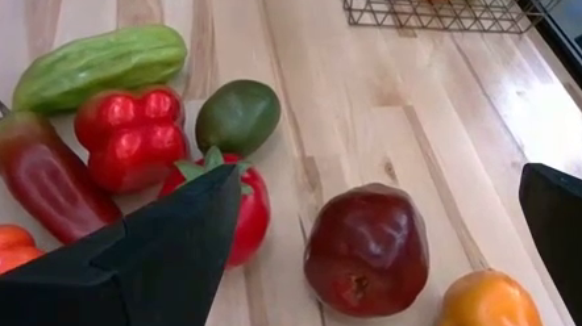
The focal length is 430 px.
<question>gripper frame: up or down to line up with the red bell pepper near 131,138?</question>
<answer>down</answer>
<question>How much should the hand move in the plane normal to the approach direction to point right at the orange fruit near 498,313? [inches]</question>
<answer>right by 2.8 in, down by 5.2 in</answer>
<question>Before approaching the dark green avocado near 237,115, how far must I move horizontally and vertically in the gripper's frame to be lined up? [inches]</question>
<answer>left by 3.5 in, down by 2.0 in</answer>
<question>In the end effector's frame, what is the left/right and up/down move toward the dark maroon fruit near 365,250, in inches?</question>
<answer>left by 0.1 in, down by 3.8 in</answer>
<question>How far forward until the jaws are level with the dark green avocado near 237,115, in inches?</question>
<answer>around 7.2 in</answer>
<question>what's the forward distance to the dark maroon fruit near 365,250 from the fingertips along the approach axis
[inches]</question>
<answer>around 3.8 in</answer>
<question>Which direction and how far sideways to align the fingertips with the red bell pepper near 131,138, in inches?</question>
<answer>left by 5.4 in</answer>
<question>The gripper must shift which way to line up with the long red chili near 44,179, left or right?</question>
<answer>left</answer>
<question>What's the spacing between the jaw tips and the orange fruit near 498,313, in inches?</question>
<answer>around 6.9 in</answer>
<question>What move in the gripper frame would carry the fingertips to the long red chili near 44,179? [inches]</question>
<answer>left by 7.5 in, down by 2.7 in, forward by 4.8 in</answer>
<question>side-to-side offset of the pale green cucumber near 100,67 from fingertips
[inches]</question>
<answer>left by 7.4 in</answer>
